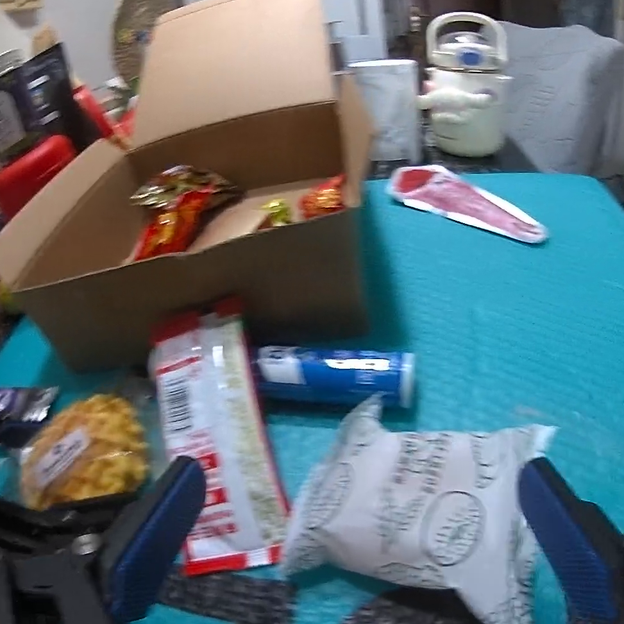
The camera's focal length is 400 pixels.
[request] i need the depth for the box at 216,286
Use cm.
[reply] 19.8 cm.
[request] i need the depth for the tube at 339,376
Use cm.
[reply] 19.2 cm.
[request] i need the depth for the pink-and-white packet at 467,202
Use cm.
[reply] 31.9 cm.
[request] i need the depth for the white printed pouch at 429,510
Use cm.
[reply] 12.5 cm.
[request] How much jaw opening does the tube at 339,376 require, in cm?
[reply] 2.9 cm.
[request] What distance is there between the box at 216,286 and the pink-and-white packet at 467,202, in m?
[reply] 0.227 m.
